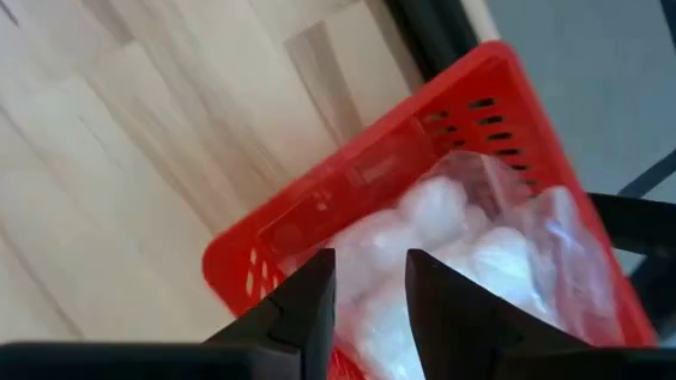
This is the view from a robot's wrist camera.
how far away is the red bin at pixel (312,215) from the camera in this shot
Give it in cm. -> 16.4 cm
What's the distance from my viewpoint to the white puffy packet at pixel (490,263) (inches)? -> 5.3 in
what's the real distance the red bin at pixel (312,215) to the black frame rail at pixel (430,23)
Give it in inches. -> 3.6 in
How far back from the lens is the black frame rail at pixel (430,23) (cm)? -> 15.9 cm
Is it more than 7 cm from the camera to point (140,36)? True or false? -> true
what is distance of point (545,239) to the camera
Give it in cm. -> 13.6 cm
